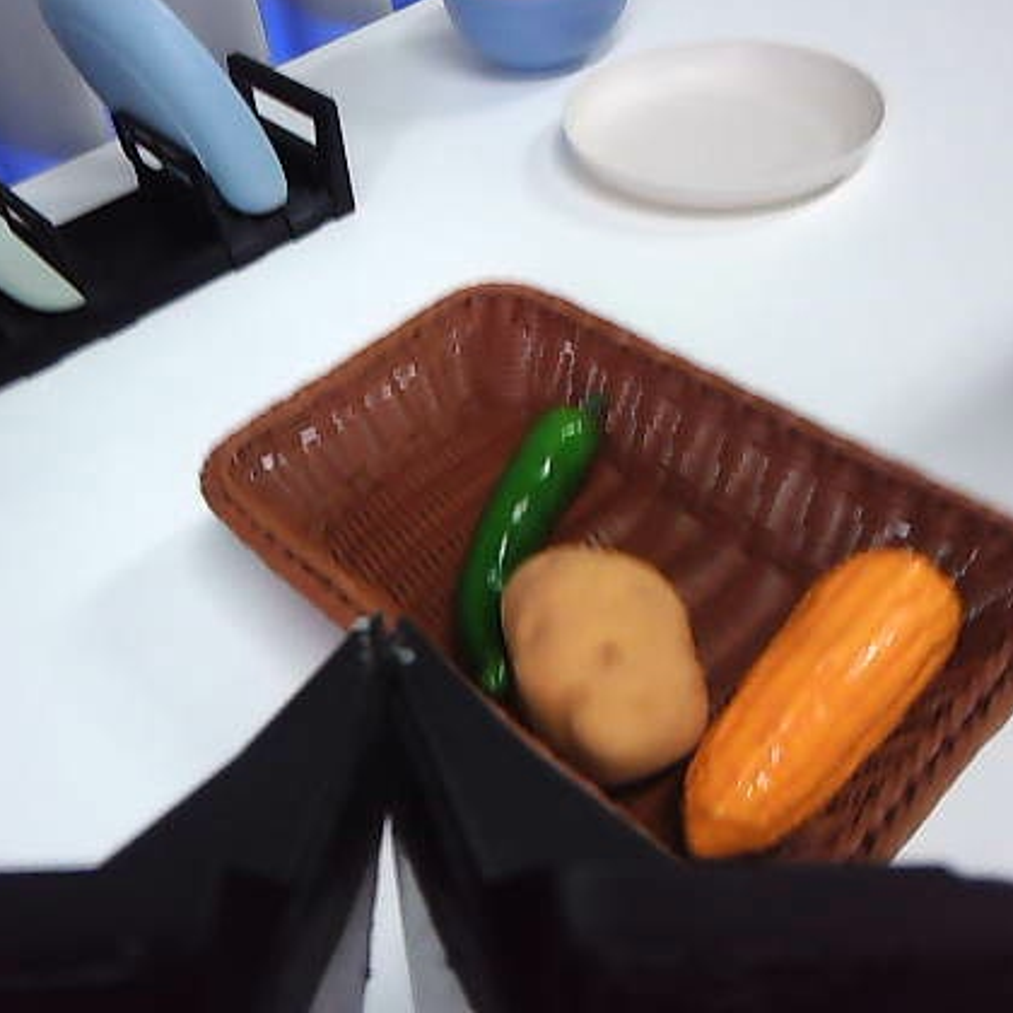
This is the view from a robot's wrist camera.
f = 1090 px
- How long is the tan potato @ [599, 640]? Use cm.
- ~8.5 cm
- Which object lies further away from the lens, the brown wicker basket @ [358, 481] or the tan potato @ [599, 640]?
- The brown wicker basket
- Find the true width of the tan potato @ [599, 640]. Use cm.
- ~6.0 cm
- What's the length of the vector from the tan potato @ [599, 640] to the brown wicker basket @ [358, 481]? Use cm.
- ~16.8 cm
